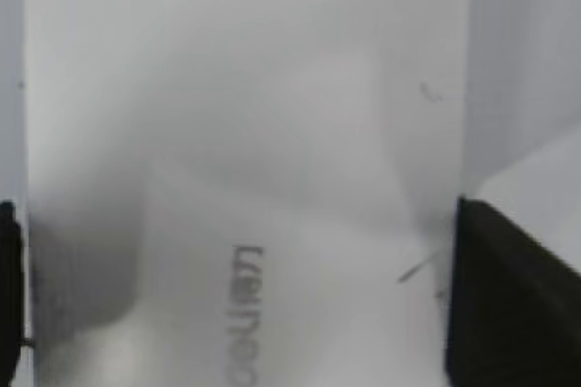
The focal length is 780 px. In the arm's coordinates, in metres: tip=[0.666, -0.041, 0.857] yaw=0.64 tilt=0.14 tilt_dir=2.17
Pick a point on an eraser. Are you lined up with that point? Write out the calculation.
Eraser: pixel (241, 152)
Going straight down, the gripper lands at: (228, 254)
Offset right in the image ≈ 0.001 m
Offset up in the image ≈ 0.020 m
Image right, in the arm's axes = (cos(yaw), sin(yaw)) = (cos(0.64), sin(0.64)) = (0.802, 0.597)
Image up, in the arm's axes = (-sin(yaw), cos(yaw)) = (-0.597, 0.802)
Move = offset right · image right + offset up · image up = 0.001 · (0.802, 0.597) + 0.020 · (-0.597, 0.802) = (-0.011, 0.017) m
Target = tip + move = (0.666, -0.041) + (-0.011, 0.017) = (0.655, -0.024) m
Length of the move = √((-0.011)² + 0.017²) = 0.02025 m
Lined up (within 0.02 m)? 0.02025 ≥ 0.02, so no
